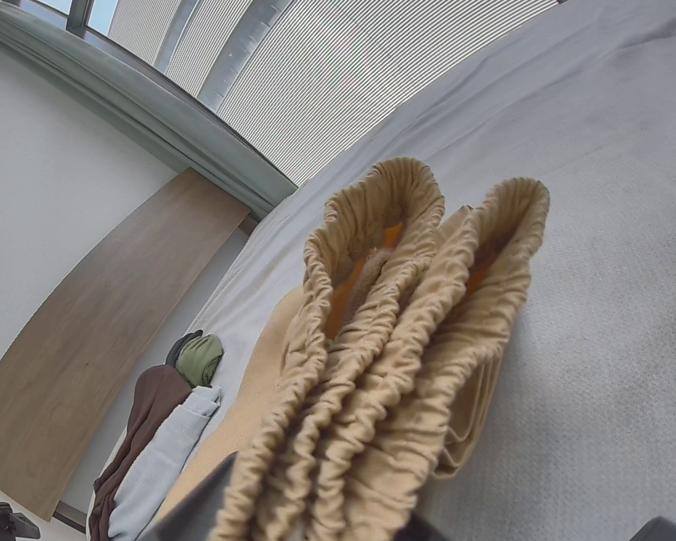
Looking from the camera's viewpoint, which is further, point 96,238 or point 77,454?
point 96,238

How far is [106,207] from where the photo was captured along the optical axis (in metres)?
0.861

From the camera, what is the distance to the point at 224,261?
1.108 meters

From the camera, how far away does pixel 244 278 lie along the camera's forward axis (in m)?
0.612

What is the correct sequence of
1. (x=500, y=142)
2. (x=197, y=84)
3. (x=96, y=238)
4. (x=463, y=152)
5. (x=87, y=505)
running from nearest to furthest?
(x=500, y=142) < (x=463, y=152) < (x=87, y=505) < (x=96, y=238) < (x=197, y=84)

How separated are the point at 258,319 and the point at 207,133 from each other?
1.036 meters

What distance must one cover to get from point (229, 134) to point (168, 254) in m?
0.591

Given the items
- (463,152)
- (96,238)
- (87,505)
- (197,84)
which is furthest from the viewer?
(197,84)

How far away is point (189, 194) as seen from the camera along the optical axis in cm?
110.7

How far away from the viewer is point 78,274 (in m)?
0.656

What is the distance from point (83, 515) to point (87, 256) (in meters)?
0.904

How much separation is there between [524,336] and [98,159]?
4.987 ft

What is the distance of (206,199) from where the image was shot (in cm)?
115.5

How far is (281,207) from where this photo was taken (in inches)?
43.96

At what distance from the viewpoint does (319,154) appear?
1156 mm

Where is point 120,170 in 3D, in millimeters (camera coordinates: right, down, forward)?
(-980, -516, 967)

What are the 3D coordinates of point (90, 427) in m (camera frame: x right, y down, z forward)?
(-0.733, 0.450, 0.486)

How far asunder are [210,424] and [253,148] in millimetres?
1211

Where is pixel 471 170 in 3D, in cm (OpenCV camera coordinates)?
(12.1, -9.1, 22.9)

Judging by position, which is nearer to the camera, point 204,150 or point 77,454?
point 77,454

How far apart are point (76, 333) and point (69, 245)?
0.369 m

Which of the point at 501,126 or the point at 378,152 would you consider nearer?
the point at 501,126

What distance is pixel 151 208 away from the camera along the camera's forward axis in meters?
0.955
